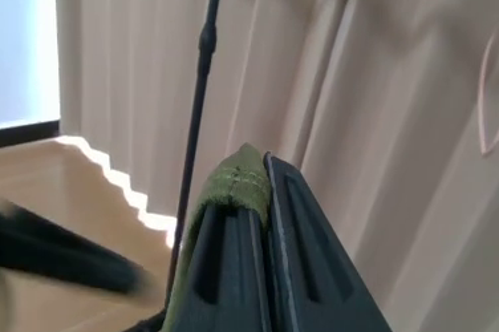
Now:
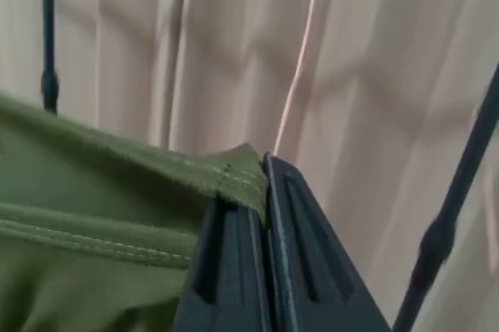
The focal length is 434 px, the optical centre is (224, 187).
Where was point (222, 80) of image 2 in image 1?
[387, 51]
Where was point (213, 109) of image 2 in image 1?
[370, 82]
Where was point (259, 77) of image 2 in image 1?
[432, 52]
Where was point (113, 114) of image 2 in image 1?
[259, 78]
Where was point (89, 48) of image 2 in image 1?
[245, 8]
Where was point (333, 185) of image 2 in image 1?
[498, 180]
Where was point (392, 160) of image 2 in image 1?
out of view
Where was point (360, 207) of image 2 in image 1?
out of view
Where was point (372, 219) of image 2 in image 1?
out of view
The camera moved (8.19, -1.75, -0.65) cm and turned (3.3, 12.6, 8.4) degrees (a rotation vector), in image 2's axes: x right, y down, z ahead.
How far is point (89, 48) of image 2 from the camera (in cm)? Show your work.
Same point in image 1: (245, 8)
Lens distortion: small
Corrected for the turn = (245, 8) rotated by (-3.3, -12.6, -8.4) degrees = (125, 39)
Disparity in x = 125 − 89 = 36 px
Pixels from centre = 125 − 224 = -99 px
Depth = (focal length × move right − pixels from centre × move ahead) / disparity = (434 × 8.19 − (-99) × (-0.65)) / 36 = (3554.46 − 64.35) / 36 = 3490.11 / 36 = 96.9 cm
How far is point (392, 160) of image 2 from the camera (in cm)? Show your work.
Same point in image 1: out of view, so can't triangulate
Depth ≈ 70.4 cm
